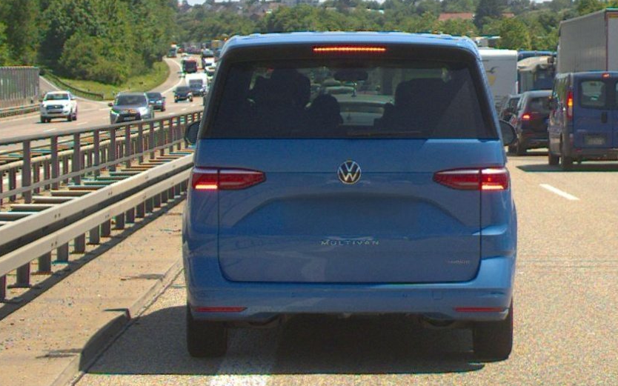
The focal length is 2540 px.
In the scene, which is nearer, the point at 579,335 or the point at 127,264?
the point at 579,335

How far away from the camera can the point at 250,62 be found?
13899 millimetres

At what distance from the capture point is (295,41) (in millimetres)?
13973

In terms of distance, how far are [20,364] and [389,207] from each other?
217 centimetres

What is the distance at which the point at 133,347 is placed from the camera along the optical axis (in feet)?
51.1

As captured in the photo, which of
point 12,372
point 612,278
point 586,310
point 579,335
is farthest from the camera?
point 612,278

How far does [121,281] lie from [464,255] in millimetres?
6279

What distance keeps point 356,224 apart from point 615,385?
1638 millimetres

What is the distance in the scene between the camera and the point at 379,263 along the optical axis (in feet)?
45.1

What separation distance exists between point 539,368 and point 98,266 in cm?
774

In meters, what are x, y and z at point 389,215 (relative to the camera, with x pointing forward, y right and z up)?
(13.78, 0.44, -0.12)

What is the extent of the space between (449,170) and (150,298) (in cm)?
500

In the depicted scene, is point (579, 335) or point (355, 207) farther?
point (579, 335)

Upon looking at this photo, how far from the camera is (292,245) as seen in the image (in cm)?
1379

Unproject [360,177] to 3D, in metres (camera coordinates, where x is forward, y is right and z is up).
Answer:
(13.77, 0.28, 0.08)

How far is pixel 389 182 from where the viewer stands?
536 inches

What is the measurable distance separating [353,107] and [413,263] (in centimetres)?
107

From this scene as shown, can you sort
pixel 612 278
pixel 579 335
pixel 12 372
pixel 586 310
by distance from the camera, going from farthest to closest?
pixel 612 278 → pixel 586 310 → pixel 579 335 → pixel 12 372

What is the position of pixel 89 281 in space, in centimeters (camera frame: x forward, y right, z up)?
(1977, -170, -68)

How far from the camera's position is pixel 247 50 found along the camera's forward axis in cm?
1416

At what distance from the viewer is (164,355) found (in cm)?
1502

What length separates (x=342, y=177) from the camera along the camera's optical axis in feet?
45.1

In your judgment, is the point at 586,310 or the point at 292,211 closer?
the point at 292,211
